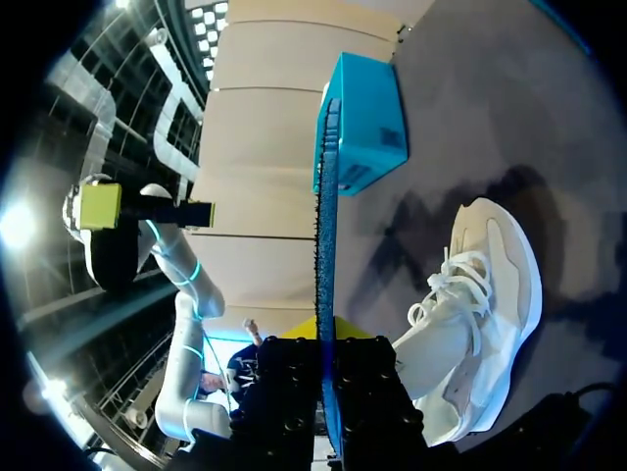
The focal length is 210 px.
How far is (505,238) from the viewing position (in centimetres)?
13.1

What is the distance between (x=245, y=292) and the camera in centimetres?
179.9

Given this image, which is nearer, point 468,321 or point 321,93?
point 468,321

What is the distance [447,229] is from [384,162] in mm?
204

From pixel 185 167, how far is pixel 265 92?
4.889 meters

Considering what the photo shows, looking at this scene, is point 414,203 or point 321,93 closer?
point 414,203

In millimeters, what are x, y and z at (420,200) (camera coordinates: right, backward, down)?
(167, -337, -72)

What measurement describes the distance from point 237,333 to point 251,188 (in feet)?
4.591

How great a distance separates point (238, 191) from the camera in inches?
64.26

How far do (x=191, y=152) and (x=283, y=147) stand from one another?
5.213 metres

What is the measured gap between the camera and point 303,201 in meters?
1.743

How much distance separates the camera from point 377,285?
19.58 inches

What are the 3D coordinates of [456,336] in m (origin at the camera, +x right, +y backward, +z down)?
(0.098, -0.123, 0.072)

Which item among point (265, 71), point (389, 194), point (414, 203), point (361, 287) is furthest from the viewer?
point (265, 71)

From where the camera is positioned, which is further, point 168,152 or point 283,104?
point 168,152

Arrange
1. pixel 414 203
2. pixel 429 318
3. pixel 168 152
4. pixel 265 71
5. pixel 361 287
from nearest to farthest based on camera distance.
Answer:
pixel 429 318 < pixel 414 203 < pixel 361 287 < pixel 265 71 < pixel 168 152

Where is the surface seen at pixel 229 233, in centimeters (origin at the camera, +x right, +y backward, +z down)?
(-78.4, -153.2, -6.7)

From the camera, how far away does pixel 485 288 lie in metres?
0.129

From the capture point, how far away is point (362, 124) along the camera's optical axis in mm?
346

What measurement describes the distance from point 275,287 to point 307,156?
1.227 metres

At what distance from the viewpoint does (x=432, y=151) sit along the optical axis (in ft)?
0.967

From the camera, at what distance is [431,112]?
279 millimetres

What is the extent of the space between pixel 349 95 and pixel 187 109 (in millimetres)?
6590
